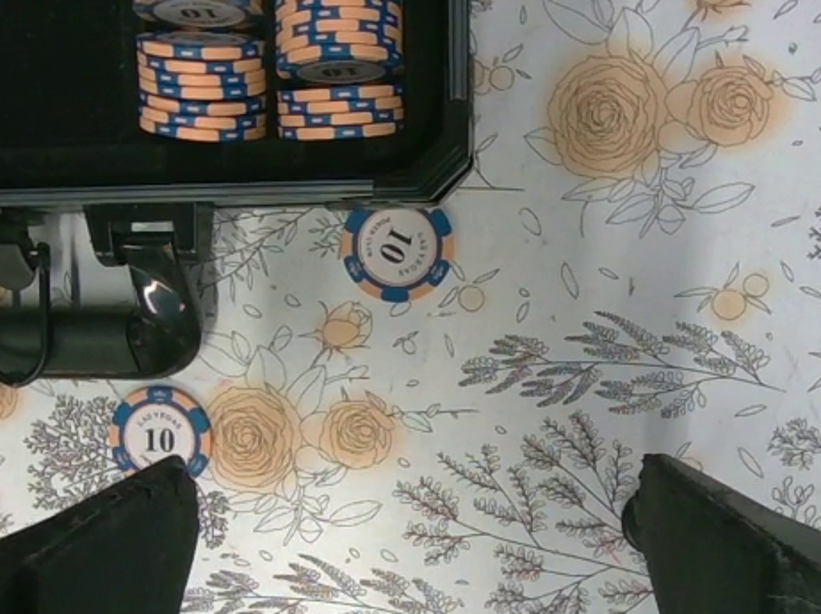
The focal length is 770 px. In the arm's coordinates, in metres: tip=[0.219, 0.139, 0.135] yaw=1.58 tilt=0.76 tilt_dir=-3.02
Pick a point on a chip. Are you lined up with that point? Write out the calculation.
Chip: at (159, 424)
Going straight down, the gripper lands at: (458, 385)
Gap right in the picture: about -0.112 m
Gap up in the picture: about -0.015 m
Picture right, in the arm's axes = (cos(yaw), sin(yaw)) = (cos(1.58), sin(1.58)) = (-0.009, 1.000)
Picture up, in the arm's axes = (-sin(yaw), cos(yaw)) = (-1.000, -0.009)
Move = gap right * picture right + gap up * picture up = -0.112 * (-0.009, 1.000) + (-0.015) * (-1.000, -0.009) = (0.016, -0.112) m
New position = tip + move = (0.219, 0.139) + (0.016, -0.112) = (0.235, 0.027) m
Length of the move = sqrt(0.016^2 + (-0.112)^2) = 0.113 m
Lined up (within 0.02 m)? 0.113 >= 0.02, so no
